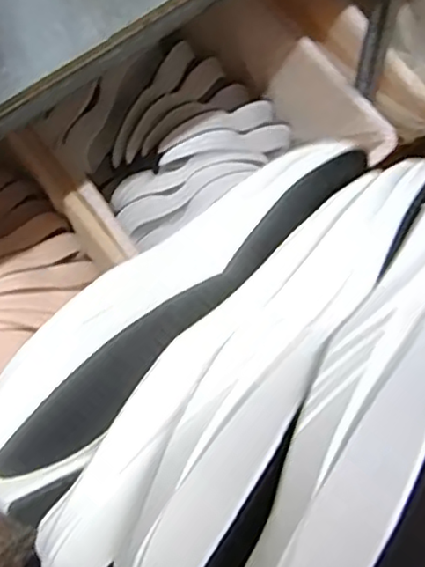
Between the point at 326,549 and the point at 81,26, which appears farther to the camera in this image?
the point at 81,26

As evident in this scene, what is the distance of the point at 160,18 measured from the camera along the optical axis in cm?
58.1

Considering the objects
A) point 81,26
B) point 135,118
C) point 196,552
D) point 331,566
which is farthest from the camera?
point 135,118

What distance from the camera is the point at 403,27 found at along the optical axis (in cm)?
135.8

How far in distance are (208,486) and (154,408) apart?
0.054 m

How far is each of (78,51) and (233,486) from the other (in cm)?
46.6

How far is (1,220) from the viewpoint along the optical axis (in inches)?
49.82

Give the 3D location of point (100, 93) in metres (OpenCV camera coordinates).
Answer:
(-0.208, -0.355, 1.148)

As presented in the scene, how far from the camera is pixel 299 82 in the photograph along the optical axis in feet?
3.491

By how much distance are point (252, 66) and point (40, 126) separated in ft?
1.415

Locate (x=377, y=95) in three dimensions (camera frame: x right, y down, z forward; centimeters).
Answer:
(27.4, -31.3, 105.6)

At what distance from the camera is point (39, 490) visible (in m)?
0.271

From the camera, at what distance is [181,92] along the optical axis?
1232 millimetres

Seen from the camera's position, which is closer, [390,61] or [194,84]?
[390,61]

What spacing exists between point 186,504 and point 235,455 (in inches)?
0.86

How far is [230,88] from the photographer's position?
1.251 metres

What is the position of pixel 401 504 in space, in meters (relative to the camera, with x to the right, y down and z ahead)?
(0.049, 0.057, 0.178)

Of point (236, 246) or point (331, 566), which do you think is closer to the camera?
point (331, 566)

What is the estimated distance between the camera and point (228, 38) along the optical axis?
122.4cm

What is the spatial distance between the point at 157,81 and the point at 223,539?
3.716ft

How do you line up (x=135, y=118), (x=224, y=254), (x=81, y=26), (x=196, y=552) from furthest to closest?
(x=135, y=118), (x=81, y=26), (x=224, y=254), (x=196, y=552)

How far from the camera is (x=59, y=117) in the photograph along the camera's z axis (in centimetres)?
116.1

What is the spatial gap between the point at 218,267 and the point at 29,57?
366mm
